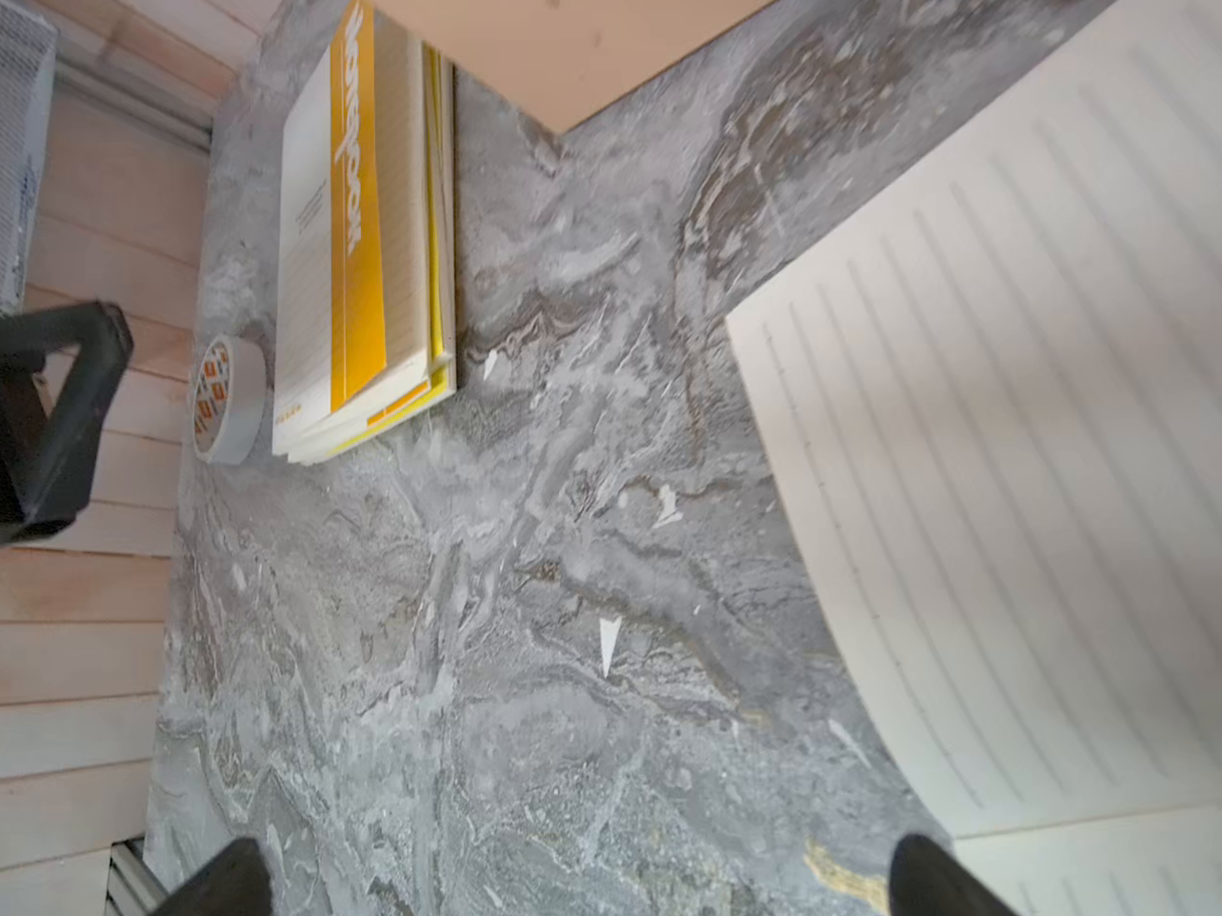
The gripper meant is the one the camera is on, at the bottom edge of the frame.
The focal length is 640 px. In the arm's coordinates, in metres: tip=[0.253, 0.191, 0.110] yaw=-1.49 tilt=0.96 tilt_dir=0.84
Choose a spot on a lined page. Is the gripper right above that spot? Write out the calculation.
Lined page: at (1144, 374)
Spot straight below the gripper: (860, 776)
Error right in the picture ≈ 0.065 m
Error up in the picture ≈ 0.085 m
Picture right, in the arm's axes = (cos(yaw), sin(yaw)) = (cos(-1.49), sin(-1.49)) = (0.081, -0.997)
Picture up, in the arm's axes = (-sin(yaw), cos(yaw)) = (0.997, 0.081)
Move = error right · picture right + error up · picture up = 0.065 · (0.081, -0.997) + 0.085 · (0.997, 0.081) = (0.090, -0.058) m
Goal = tip + move = (0.253, 0.191) + (0.090, -0.058) = (0.343, 0.133) m
Length of the move = √(0.090² + (-0.058)²) = 0.107 m
Lined up (within 0.02 m)? 0.107 ≥ 0.02, so no
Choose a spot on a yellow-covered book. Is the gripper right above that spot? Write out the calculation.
Yellow-covered book: at (369, 129)
Spot straight below the gripper: (860, 776)
Error right in the picture ≈ -0.208 m
Error up in the picture ≈ 0.266 m
Picture right, in the arm's axes = (cos(yaw), sin(yaw)) = (cos(-1.49), sin(-1.49)) = (0.081, -0.997)
Picture up, in the arm's axes = (-sin(yaw), cos(yaw)) = (0.997, 0.081)
Move = error right · picture right + error up · picture up = -0.208 · (0.081, -0.997) + 0.266 · (0.997, 0.081) = (0.248, 0.229) m
Goal = tip + move = (0.253, 0.191) + (0.248, 0.229) = (0.501, 0.420) m
Length of the move = √(0.248² + 0.229²) = 0.338 m
Lined up (within 0.02 m)? 0.338 ≥ 0.02, so no
